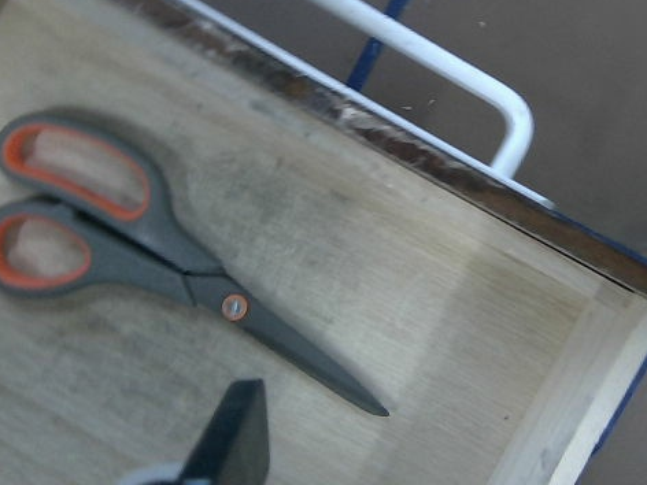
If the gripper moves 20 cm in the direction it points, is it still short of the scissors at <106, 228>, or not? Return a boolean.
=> False
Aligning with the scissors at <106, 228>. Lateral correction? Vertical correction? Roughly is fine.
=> Left by 14 cm / up by 2 cm
